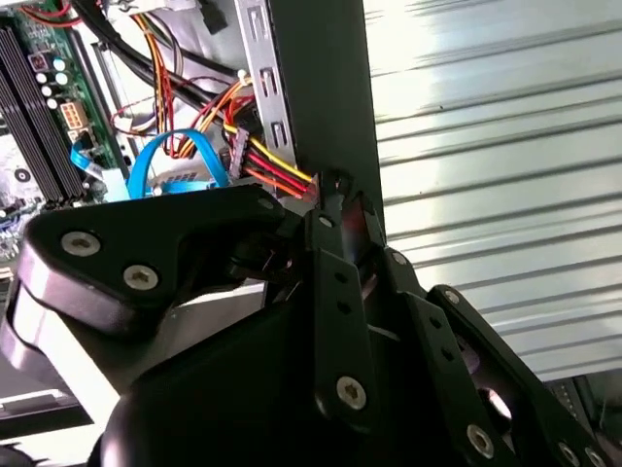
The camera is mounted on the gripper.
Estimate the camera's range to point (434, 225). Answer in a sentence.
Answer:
Along the camera's viewing axis, point (434, 225) is 389 millimeters out.
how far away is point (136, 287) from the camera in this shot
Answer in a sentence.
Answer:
The estimated depth of point (136, 287) from the camera is 69 millimeters.
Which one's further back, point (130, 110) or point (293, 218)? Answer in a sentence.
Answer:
For point (130, 110) versus point (293, 218), the deeper object is point (130, 110).
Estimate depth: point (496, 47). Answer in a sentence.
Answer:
The z-distance from the camera to point (496, 47) is 316 millimeters.
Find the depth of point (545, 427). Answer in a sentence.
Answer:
The depth of point (545, 427) is 83 millimeters.
